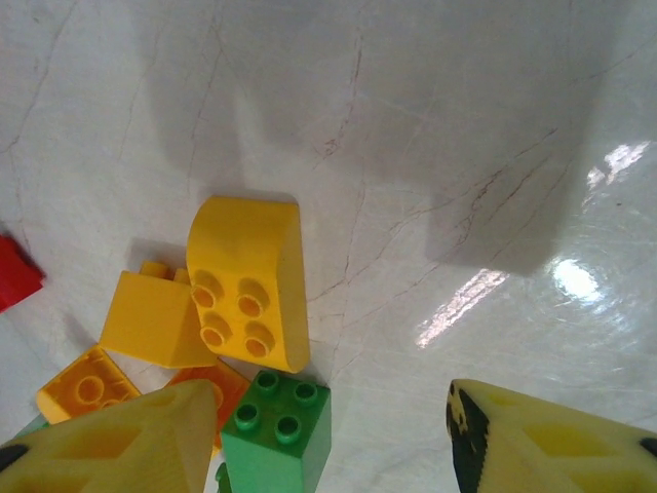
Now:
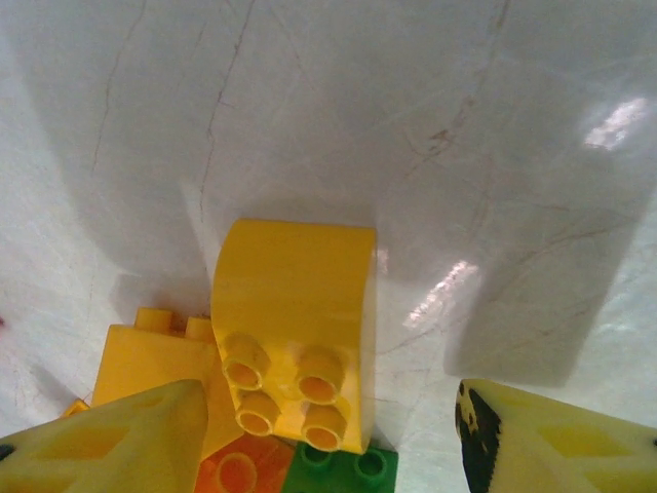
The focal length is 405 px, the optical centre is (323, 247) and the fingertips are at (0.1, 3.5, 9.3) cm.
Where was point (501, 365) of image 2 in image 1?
[390, 309]
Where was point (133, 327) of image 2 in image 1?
[138, 273]
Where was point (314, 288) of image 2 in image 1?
[251, 239]
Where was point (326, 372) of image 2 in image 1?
[257, 296]
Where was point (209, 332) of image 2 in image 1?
[187, 273]
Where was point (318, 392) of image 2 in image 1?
[252, 311]
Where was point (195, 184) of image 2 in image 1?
[184, 171]
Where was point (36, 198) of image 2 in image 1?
[79, 179]
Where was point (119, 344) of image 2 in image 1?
[126, 286]
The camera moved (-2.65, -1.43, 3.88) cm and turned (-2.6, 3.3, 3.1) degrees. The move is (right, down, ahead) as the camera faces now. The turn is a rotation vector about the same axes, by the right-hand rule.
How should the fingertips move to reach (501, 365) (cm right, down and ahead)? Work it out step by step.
In image 1: (390, 309)
Lens distortion: small
Corrected for the turn = (390, 309) rotated by (2.6, -3.3, -3.1) degrees = (369, 287)
Parallax in x = 369 − 501 = -132 px
Pixels from centre = 369 − 323 = 46 px
Depth = (focal length × move right − pixels from centre × move ahead) / parallax = (405 × (-2.65) − 46 × 3.88) / (-132) = (-1073.25 − 178.48) / (-132) = -1251.73 / (-132) = 9.5 cm
Right of the camera = (x − centre x) × depth / focal length = (501 − 323) × 9.5 / 405 = 4.2 cm
Down from the camera = (y − centre y) × depth / focal length = (365 − 247) × 9.5 / 405 = 2.8 cm
From the fingertips = (right, down, depth) − fingertips = (4.2, 2.8, 9.5) − (0.1, 3.5, 9.3) = (4.1, -0.7, 0.2) cm
Would the fingertips close on that exact spot? maybe
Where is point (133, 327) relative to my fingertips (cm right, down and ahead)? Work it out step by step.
In image 1: (138, 273)
Lens distortion: small
Corrected for the turn = (138, 273) rotated by (2.6, -3.3, -3.1) degrees = (111, 266)
Parallax in y = 266 − 327 = -61 px
Pixels from centre = 266 − 247 = 19 px
Depth = (focal length × move down − pixels from centre × move ahead) / parallax = (405 × (-1.43) − 19 × 3.88) / (-61) = (-579.15 − 73.72) / (-61) = -652.87 / (-61) = 10.7 cm
Right of the camera = (x − centre x) × depth / focal length = (133 − 323) × 10.7 / 405 = -5.0 cm
Down from the camera = (y − centre y) × depth / focal length = (327 − 247) × 10.7 / 405 = 2.1 cm
From the fingertips = (right, down, depth) − fingertips = (-5.0, 2.1, 10.7) − (0.1, 3.5, 9.3) = (-5.1, -1.4, 1.4) cm
Would the fingertips close on that exact spot? no
